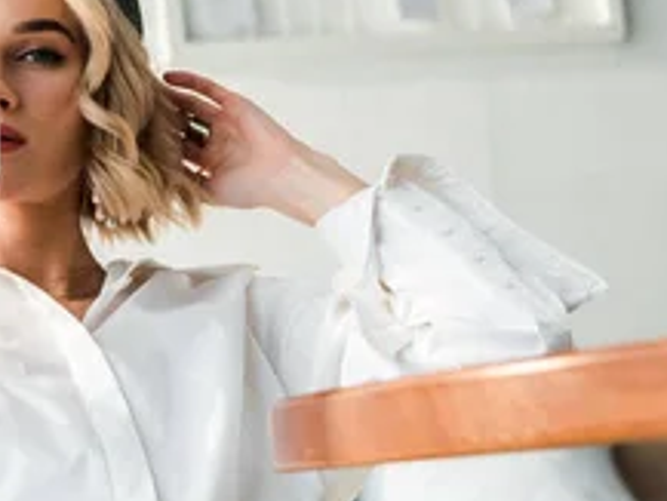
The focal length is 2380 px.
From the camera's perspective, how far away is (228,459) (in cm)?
170

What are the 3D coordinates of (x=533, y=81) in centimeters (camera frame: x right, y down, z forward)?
(40, -34, 486)

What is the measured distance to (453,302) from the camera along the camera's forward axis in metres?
1.74

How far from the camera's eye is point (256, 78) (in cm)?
462

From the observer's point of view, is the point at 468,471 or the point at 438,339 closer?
the point at 438,339

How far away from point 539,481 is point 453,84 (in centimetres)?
99

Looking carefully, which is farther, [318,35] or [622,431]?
[318,35]

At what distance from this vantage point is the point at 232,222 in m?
4.54

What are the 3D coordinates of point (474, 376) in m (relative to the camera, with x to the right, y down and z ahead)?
(0.04, 0.04, 0.71)

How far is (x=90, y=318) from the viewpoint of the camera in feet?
5.99

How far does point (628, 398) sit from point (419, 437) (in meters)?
0.09

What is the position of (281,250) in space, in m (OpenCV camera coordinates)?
(-0.10, 0.00, 4.57)

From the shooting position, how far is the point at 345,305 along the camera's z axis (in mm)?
1820

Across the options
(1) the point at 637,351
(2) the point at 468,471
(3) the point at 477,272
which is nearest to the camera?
(1) the point at 637,351

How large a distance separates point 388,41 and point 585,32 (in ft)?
1.43

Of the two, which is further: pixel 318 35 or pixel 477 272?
pixel 318 35

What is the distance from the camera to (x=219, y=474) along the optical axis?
169 centimetres

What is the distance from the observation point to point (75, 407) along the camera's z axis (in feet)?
5.72

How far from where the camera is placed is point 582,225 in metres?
4.87

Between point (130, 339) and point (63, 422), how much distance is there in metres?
0.10

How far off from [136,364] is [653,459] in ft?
9.45

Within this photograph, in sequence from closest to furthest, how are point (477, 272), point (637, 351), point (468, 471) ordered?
1. point (637, 351)
2. point (477, 272)
3. point (468, 471)

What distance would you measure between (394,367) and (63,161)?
369mm
